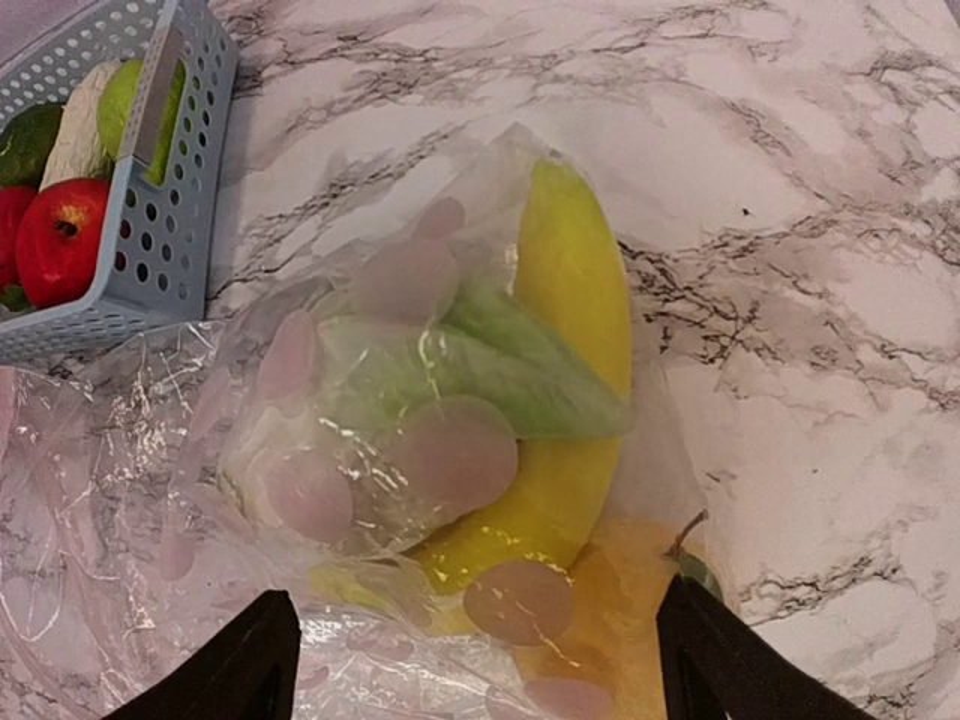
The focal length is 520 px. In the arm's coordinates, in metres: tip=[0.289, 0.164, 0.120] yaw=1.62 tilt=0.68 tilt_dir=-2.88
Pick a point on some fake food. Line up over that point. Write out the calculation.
Fake food: at (578, 300)
Spot straight below the gripper: (492, 592)
Offset right in the picture ≈ 0.022 m
Offset up in the picture ≈ 0.073 m
Picture right, in the arm's axes = (cos(yaw), sin(yaw)) = (cos(1.62), sin(1.62)) = (-0.049, 0.999)
Picture up, in the arm's axes = (-sin(yaw), cos(yaw)) = (-0.999, -0.049)
Move = offset right · picture right + offset up · picture up = 0.022 · (-0.049, 0.999) + 0.073 · (-0.999, -0.049) = (-0.074, 0.018) m
Goal = tip + move = (0.289, 0.164) + (-0.074, 0.018) = (0.215, 0.182) m
Distance to move = √((-0.074)² + 0.018²) = 0.076 m
Lined up to begin with (within 0.02 m)? 0.076 ≥ 0.02, so no
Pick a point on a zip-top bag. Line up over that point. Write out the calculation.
Zip-top bag: at (105, 497)
Spot straight below the gripper: (492, 592)
Offset right in the picture ≈ -0.236 m
Offset up in the picture ≈ 0.000 m
Picture right, in the arm's axes = (cos(yaw), sin(yaw)) = (cos(1.62), sin(1.62)) = (-0.049, 0.999)
Picture up, in the arm's axes = (-sin(yaw), cos(yaw)) = (-0.999, -0.049)
Move = offset right · picture right + offset up · picture up = -0.236 · (-0.049, 0.999) + 0.000 · (-0.999, -0.049) = (0.012, -0.236) m
Goal = tip + move = (0.289, 0.164) + (0.012, -0.236) = (0.301, -0.072) m
Distance to move = √(0.012² + (-0.236)²) = 0.236 m
Lined up to begin with (within 0.02 m)? 0.236 ≥ 0.02, so no
